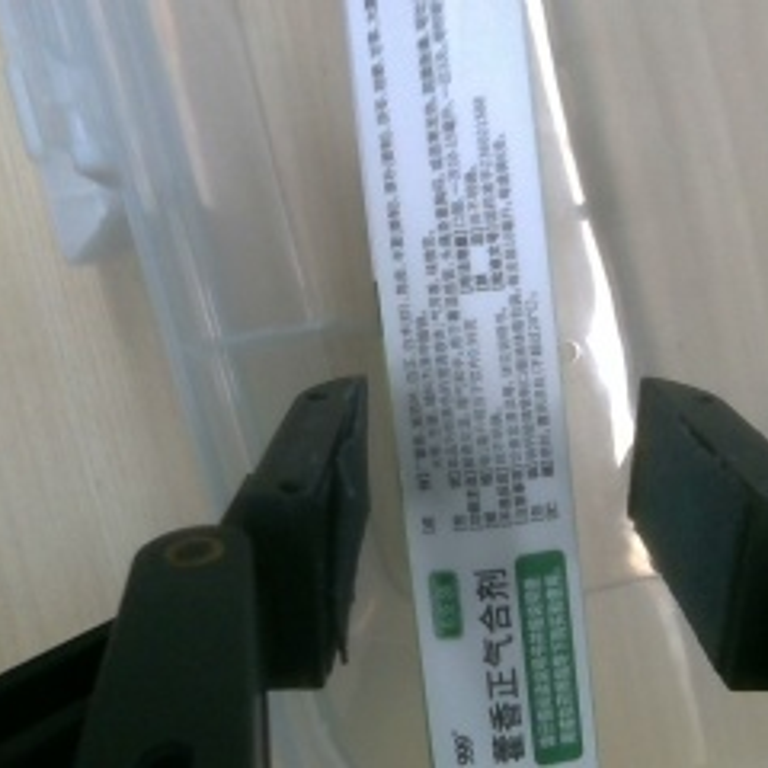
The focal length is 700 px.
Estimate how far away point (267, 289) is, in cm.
20.4
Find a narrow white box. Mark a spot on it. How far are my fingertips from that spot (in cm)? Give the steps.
Where the fingertips would meet: at (492, 424), depth ≈ 11.2 cm
Narrow white box: at (472, 321), depth ≈ 10.9 cm
Forward = object depth - fingertip depth = 10.9 - 11.2 = -0.3 cm
Right of the fingertips ≈ -0.3 cm
Down from the fingertips ≈ -1.6 cm
Total distance = √(forward² + right² + down²) = √((-0.3)² + (-0.3)² + (-1.6)²) = 1.7 cm
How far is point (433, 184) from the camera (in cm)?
10.7
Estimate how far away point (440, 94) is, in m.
0.105
